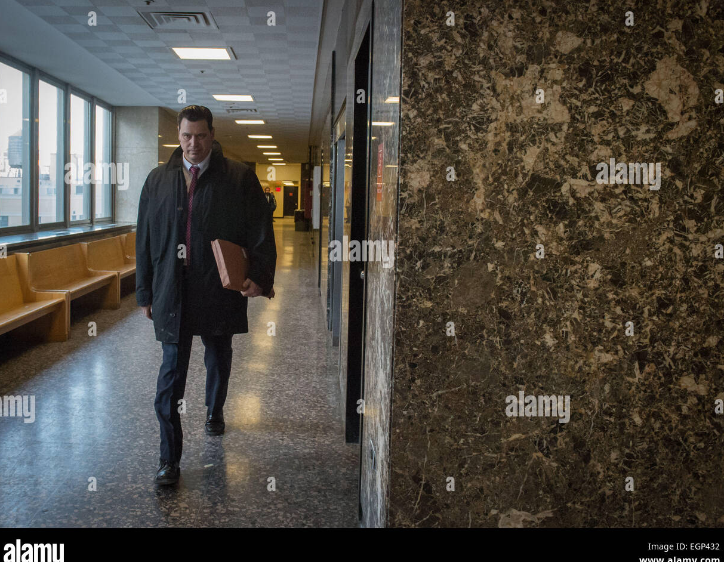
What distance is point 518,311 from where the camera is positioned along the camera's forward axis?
6.12ft

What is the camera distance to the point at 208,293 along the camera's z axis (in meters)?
3.07

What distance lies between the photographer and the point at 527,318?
1868 millimetres

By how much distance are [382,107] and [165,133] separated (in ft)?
40.0

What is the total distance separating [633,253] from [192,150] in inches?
80.0

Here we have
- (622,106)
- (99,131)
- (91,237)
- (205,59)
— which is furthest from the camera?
(99,131)

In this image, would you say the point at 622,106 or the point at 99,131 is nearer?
the point at 622,106

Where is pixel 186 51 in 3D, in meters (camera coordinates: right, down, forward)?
(-2.07, -2.72, 7.56)

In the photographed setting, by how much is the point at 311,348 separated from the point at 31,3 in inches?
157

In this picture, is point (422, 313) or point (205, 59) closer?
point (422, 313)

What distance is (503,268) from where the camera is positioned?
6.08 feet

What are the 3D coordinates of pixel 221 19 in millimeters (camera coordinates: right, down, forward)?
(-1360, -2522, 6178)

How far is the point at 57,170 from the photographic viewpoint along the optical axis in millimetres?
9917

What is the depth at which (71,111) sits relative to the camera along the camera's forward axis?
10.5 m

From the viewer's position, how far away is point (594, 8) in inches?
71.6

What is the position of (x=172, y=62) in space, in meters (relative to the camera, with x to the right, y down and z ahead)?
(-2.42, -2.80, 8.20)

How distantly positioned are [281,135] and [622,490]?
668 inches

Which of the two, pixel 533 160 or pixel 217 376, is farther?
pixel 217 376

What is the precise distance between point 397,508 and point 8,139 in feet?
25.9

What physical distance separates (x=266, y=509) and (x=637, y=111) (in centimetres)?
210

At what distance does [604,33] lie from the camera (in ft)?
5.99

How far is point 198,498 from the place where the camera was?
2826 mm

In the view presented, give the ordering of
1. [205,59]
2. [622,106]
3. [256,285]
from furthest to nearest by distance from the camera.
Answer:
[205,59] > [256,285] > [622,106]
